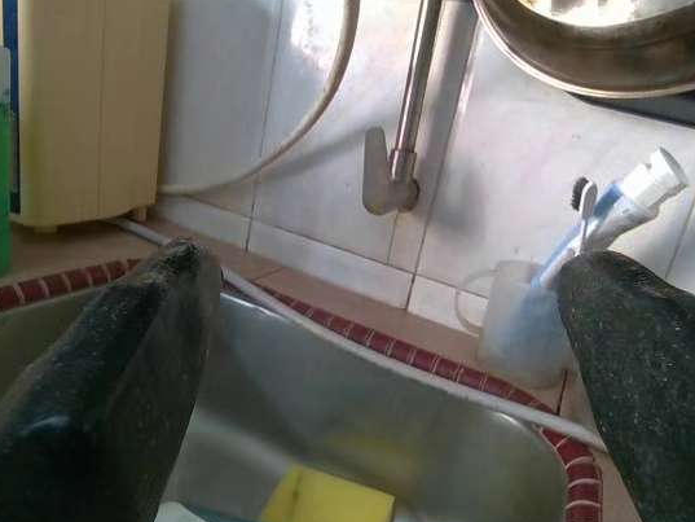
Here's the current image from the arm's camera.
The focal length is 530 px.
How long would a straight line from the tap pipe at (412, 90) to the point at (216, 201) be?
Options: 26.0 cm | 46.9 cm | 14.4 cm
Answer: 26.0 cm
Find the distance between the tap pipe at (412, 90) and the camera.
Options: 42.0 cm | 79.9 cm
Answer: 42.0 cm
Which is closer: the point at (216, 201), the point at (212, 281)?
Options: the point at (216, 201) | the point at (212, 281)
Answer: the point at (212, 281)
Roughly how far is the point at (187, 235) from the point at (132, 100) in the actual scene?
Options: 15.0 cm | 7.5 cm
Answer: 15.0 cm
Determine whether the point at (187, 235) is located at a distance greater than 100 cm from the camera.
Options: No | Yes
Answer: No
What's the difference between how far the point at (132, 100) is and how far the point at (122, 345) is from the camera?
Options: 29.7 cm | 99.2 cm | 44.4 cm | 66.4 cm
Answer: 44.4 cm
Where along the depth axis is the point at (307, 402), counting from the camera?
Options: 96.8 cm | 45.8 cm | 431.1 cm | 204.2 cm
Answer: 45.8 cm
